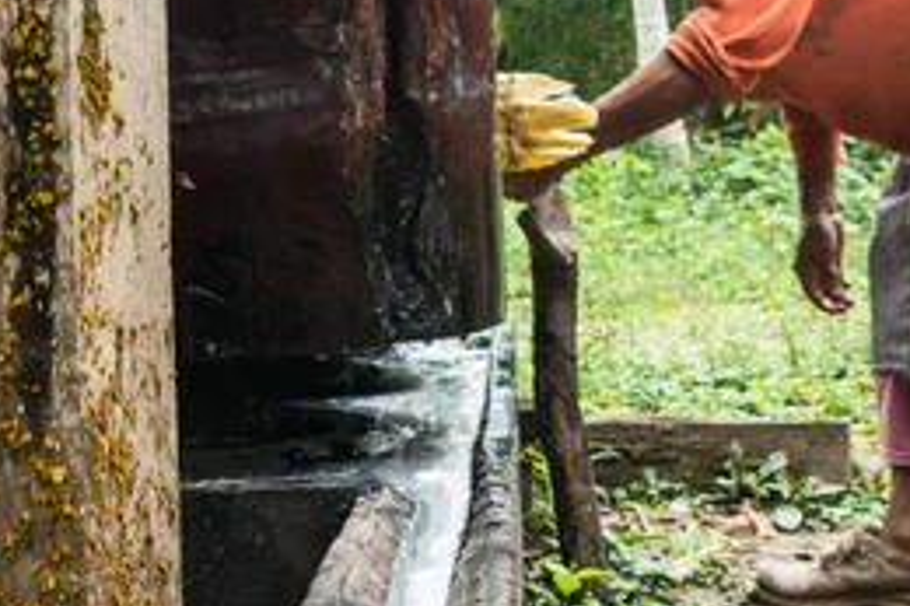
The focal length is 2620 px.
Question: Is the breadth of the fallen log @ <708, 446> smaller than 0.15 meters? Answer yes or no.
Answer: yes

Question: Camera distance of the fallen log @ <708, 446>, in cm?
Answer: 377.6 centimeters

